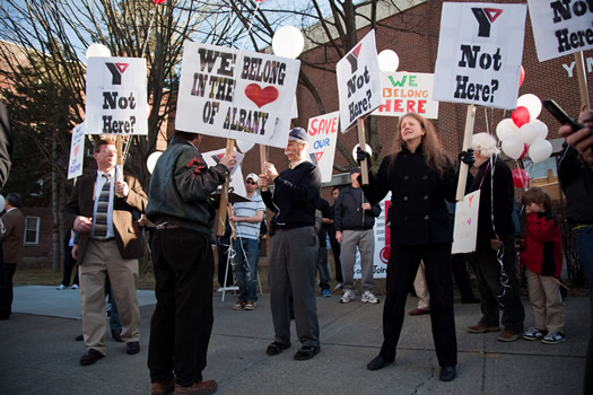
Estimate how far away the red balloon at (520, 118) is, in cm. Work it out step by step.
Opposite edges: (517, 106), (527, 123)
Actual size ~ 27.2 cm
Apparent size = sqrt((527 - 517)**2 + (123 - 106)**2) = 20 px
Focal length ~ 450 px
Depth = focal length * actual size / apparent size = 450 * 27.2 / 20 = 612.0 cm
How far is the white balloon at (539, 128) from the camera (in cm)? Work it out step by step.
Opposite edges: (537, 119), (544, 139)
Actual size ~ 27.8 cm
Apparent size = sqrt((544 - 537)**2 + (139 - 119)**2) = 21 px
Depth = focal length * actual size / apparent size = 450 * 27.8 / 21 = 595.7 cm
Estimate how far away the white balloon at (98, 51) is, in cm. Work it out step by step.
Opposite edges: (85, 53), (110, 52)
Actual size ~ 35.7 cm
Apparent size = sqrt((110 - 85)**2 + (53 - 52)**2) = 25 px
Depth = focal length * actual size / apparent size = 450 * 35.7 / 25 = 642.6 cm
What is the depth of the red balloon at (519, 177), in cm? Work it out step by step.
Opposite edges: (520, 168), (520, 188)
Actual size ~ 30.7 cm
Apparent size = 188 - 168 = 20 px
Depth = focal length * actual size / apparent size = 450 * 30.7 / 20 = 690.8 cm
